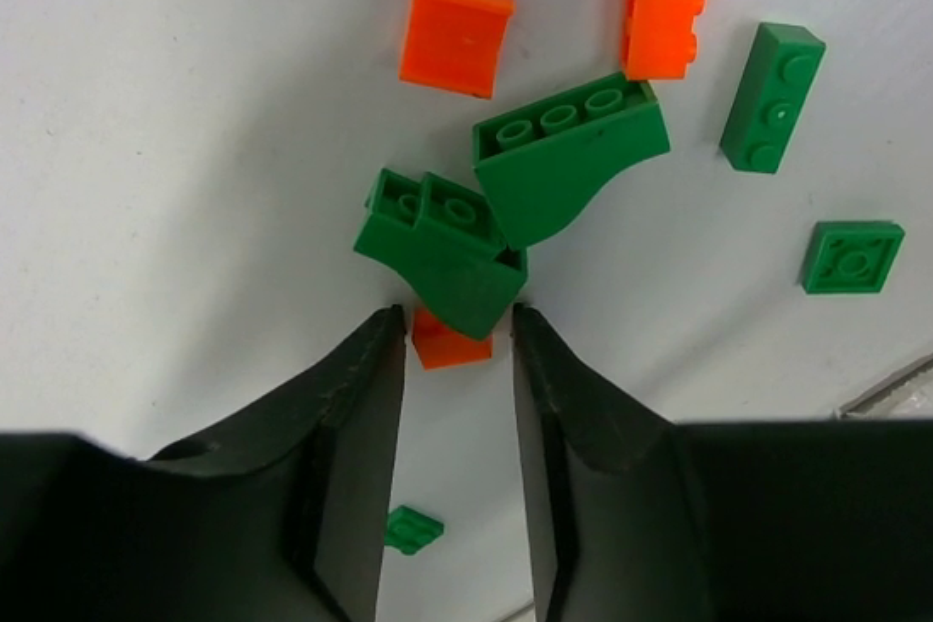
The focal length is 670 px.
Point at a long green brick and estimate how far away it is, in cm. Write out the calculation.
Position in the image: (772, 97)
Opposite edges: (746, 171), (796, 26)
Span in the image = sqrt((796 - 746)^2 + (171 - 26)^2) = 153 px
Physical span: about 2.5 cm
Distance from the camera = focal length * physical span / span in the image = 670 * 2.5 / 153 = 10.9 cm
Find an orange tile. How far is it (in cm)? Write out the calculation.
Position in the image: (456, 34)
Opposite edges: (407, 24), (501, 45)
Span in the image = sqrt((501 - 407)^2 + (45 - 24)^2) = 96 px
Physical span: about 1.6 cm
Distance from the camera = focal length * physical span / span in the image = 670 * 1.6 / 96 = 11.2 cm
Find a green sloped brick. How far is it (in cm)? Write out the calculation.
Position in the image: (442, 254)
Opposite edges: (373, 187), (512, 299)
Span in the image = sqrt((512 - 373)^2 + (299 - 187)^2) = 179 px
Physical span: about 3.3 cm
Distance from the camera = focal length * physical span / span in the image = 670 * 3.3 / 179 = 12.4 cm
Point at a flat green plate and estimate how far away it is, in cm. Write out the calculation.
Position in the image: (853, 255)
Opposite edges: (806, 258), (894, 258)
Span in the image = 894 - 806 = 88 px
Physical span: about 1.7 cm
Distance from the camera = focal length * physical span / span in the image = 670 * 1.7 / 88 = 12.9 cm
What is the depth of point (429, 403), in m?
0.166
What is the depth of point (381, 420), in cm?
12.4
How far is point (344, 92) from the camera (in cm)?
11.8
